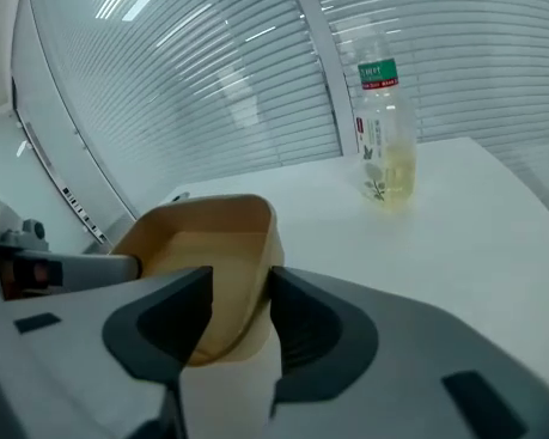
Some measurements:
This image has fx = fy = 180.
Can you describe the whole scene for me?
A gripper with grey and black fingers is holding a tan, open container in front of a white table. A clear plastic bottle with some pale yellow liquid in it stands on the table. Behind it is a glass partition with horizontal blinds.
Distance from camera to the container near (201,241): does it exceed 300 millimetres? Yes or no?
No
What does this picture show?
A gripper grasps a tan open container near a white table with a partly filled plastic bottle on it.
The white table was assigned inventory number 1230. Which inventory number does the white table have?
Number 1230
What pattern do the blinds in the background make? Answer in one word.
Stripes
